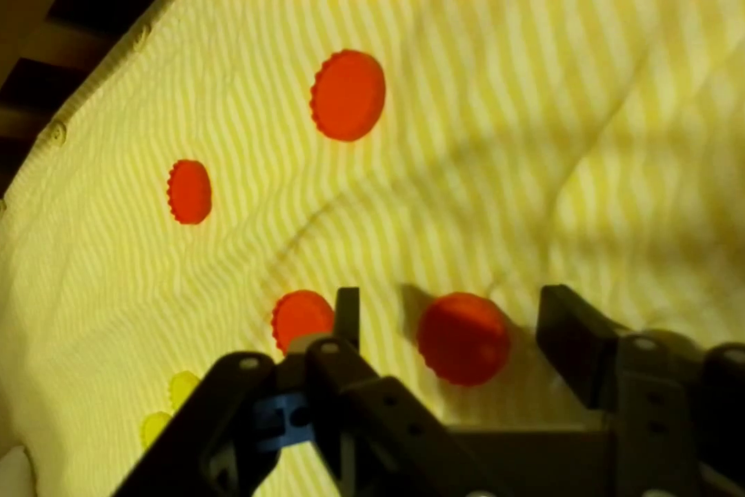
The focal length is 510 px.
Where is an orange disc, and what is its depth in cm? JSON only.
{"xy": [349, 80], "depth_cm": 18.8}
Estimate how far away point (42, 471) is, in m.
0.404
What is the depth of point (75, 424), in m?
0.359
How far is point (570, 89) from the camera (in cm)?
14.2
